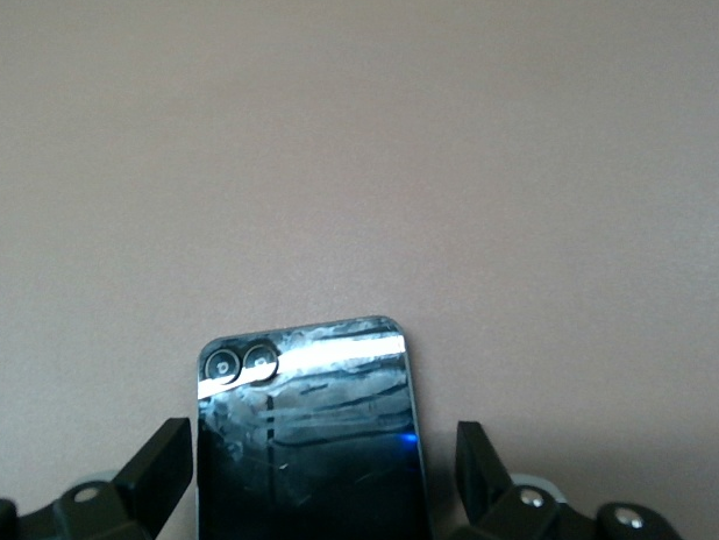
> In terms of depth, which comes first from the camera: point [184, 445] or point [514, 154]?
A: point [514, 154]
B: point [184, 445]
B: point [184, 445]
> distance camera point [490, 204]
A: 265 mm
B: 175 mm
B: 175 mm
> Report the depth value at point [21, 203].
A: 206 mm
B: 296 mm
A: 206 mm
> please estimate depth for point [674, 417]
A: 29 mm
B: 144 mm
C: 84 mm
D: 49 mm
B: 144 mm
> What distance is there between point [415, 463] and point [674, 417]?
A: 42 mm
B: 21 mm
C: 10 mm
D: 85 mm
D: 85 mm
